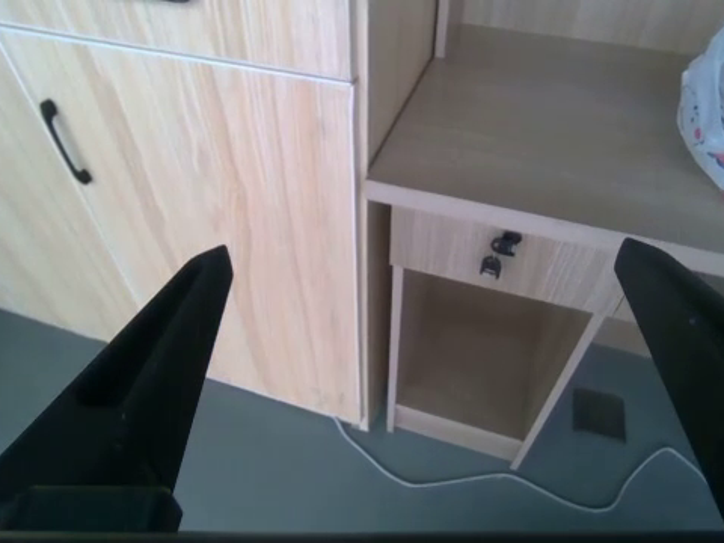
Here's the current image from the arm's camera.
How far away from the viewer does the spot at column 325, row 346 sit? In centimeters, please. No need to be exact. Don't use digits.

eighty-five centimetres

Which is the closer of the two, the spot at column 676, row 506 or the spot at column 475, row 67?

the spot at column 475, row 67

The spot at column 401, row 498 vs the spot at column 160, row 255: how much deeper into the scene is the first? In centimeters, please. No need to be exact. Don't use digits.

nineteen centimetres

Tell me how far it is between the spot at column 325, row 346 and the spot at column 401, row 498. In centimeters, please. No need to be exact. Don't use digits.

forty centimetres

